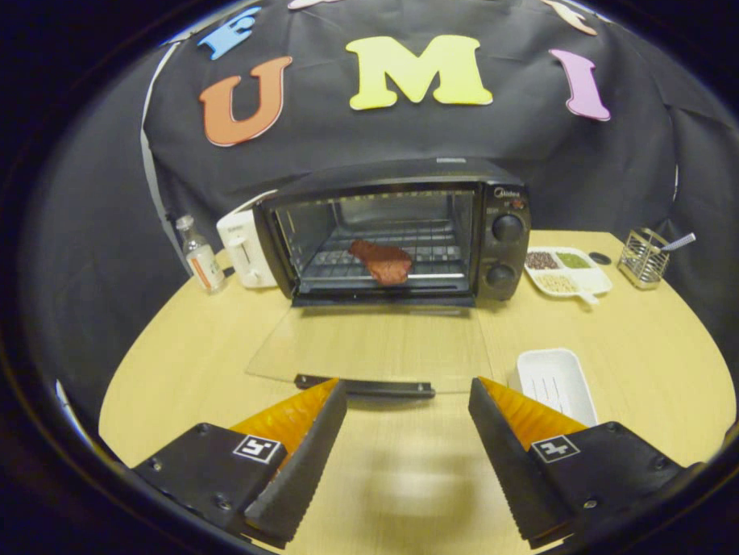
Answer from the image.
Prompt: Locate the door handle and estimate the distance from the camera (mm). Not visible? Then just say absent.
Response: (363,385), 225 millimeters

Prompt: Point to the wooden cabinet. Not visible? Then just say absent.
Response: absent

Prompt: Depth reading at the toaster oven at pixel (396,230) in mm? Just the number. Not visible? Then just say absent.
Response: 505

